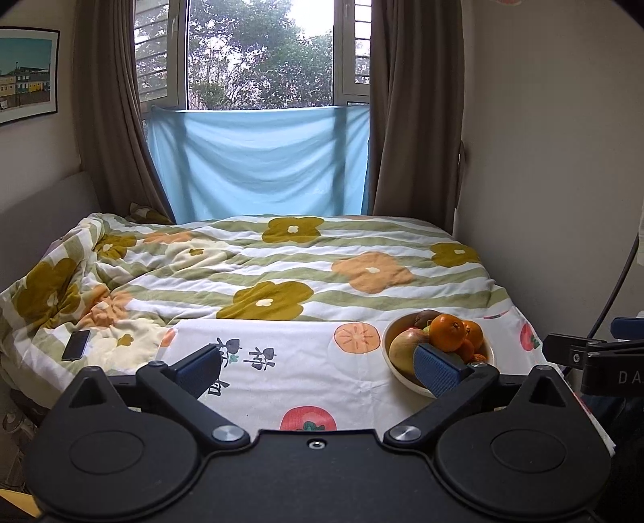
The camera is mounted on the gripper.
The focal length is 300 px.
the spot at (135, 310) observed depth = 872 mm
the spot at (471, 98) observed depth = 1199 mm
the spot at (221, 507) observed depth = 40 mm
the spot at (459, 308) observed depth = 876 mm
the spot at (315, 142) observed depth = 1580 mm
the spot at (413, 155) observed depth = 1452 mm
